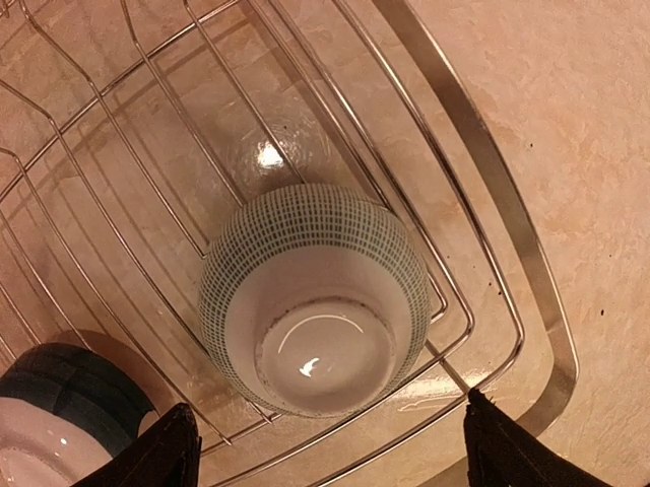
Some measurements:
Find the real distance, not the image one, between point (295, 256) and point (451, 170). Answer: 4.8 inches
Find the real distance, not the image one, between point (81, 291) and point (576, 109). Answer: 13.9 inches
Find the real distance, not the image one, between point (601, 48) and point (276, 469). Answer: 16.0 inches
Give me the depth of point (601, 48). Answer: 7.7 inches
